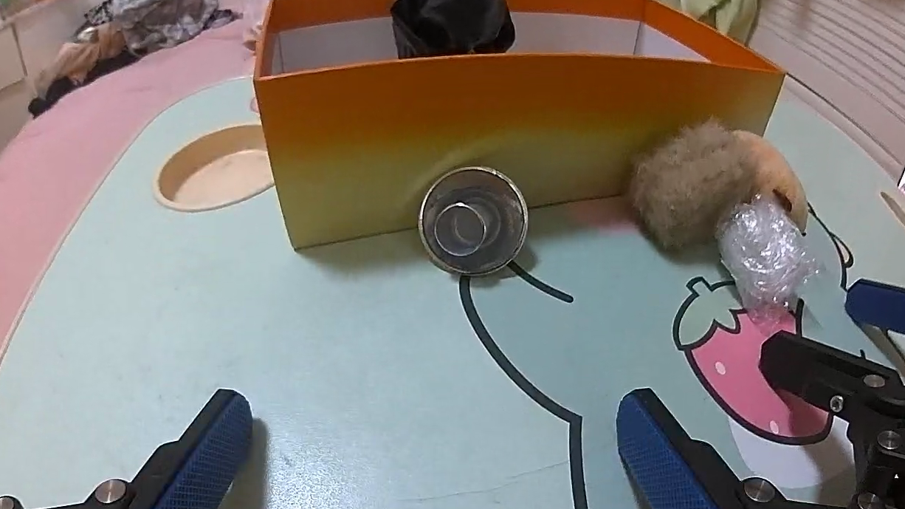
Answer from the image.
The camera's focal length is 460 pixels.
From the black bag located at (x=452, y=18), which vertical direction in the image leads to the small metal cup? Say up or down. down
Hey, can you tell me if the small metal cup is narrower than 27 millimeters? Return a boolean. False
